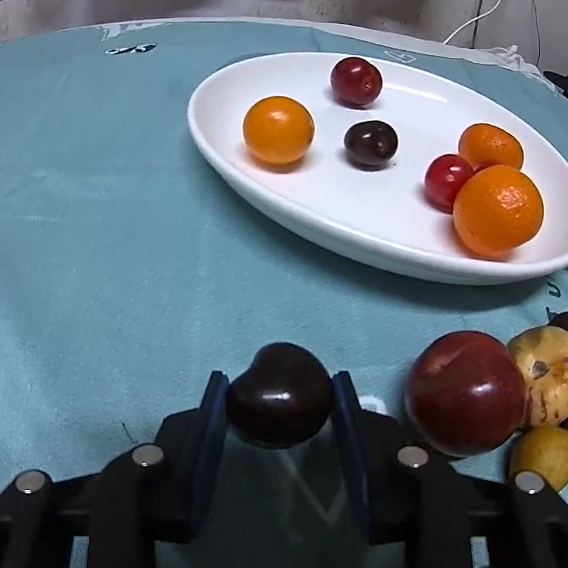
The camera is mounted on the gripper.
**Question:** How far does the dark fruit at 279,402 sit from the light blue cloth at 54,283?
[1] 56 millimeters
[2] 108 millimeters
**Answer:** [2]

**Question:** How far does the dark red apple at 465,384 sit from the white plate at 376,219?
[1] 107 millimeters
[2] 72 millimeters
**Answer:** [1]

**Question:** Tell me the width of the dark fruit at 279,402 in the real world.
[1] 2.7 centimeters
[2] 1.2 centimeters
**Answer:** [1]

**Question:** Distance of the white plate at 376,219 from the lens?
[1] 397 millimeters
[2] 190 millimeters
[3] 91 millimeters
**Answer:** [2]

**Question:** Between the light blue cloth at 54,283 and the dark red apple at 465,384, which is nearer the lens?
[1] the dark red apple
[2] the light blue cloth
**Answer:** [1]

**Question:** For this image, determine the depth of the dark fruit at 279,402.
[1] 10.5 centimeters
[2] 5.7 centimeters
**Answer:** [1]

